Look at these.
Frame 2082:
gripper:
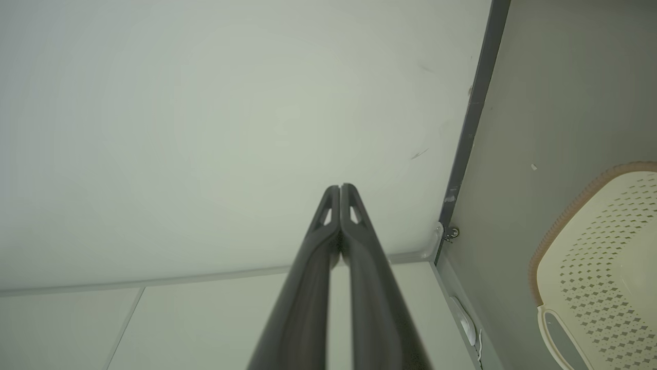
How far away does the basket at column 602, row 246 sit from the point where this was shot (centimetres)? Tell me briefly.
I'd estimate 31.2 cm.
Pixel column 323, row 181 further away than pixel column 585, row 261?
yes
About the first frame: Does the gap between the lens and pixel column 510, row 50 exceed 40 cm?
yes
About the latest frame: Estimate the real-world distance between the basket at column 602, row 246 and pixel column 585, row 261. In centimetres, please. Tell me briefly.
approx 2.9 cm
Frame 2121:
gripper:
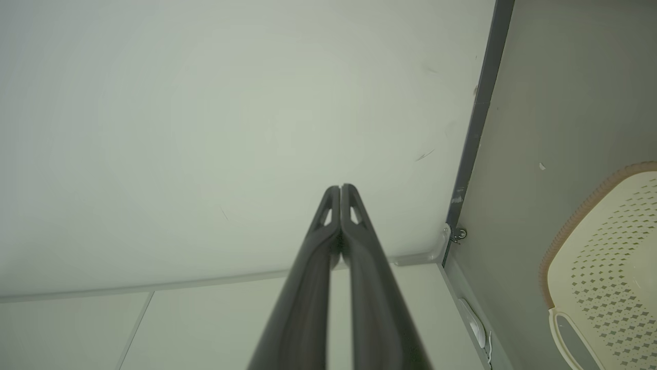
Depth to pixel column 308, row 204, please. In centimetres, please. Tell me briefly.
The depth is 75.3 cm.
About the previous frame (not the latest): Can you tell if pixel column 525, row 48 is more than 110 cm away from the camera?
no
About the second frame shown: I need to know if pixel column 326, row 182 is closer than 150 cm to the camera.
yes
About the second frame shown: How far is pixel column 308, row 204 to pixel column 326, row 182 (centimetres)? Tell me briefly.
Straight line: 9.2 cm.
